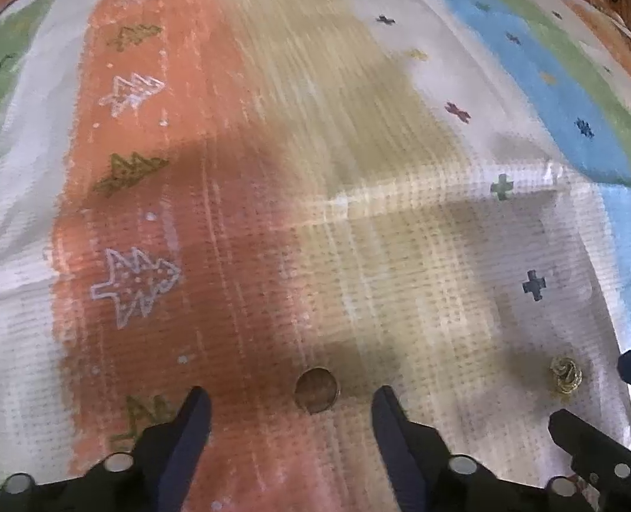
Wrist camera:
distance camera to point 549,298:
0.163 m
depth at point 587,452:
0.095 m
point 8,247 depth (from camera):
0.140 m
